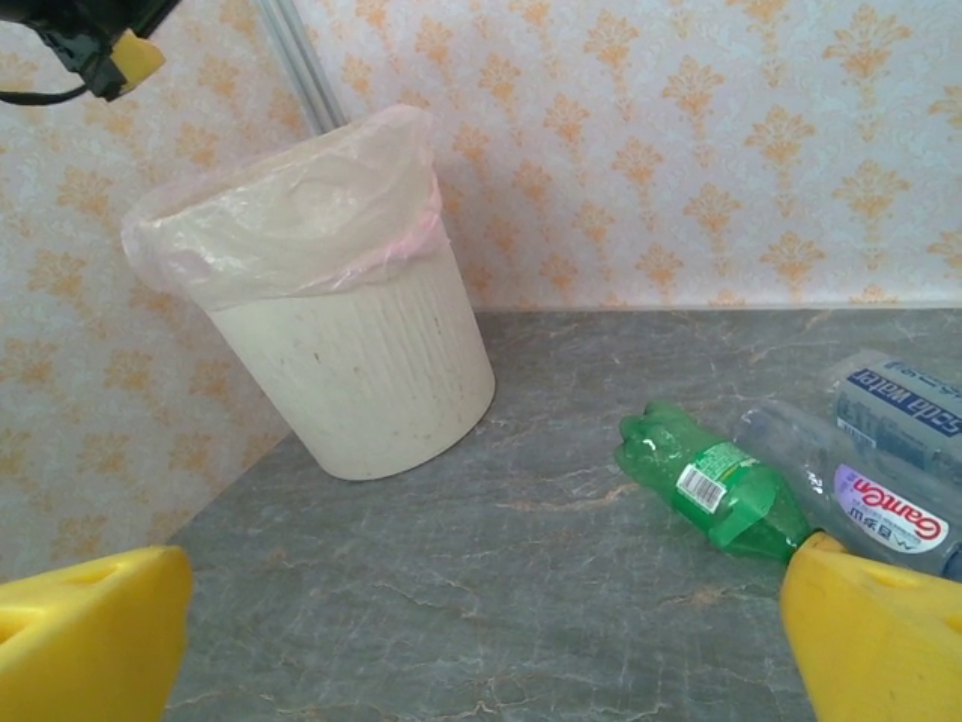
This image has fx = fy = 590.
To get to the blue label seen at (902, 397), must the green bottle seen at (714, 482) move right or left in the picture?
right
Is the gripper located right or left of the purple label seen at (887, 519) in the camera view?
left
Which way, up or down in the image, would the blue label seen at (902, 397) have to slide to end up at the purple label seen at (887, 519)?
down
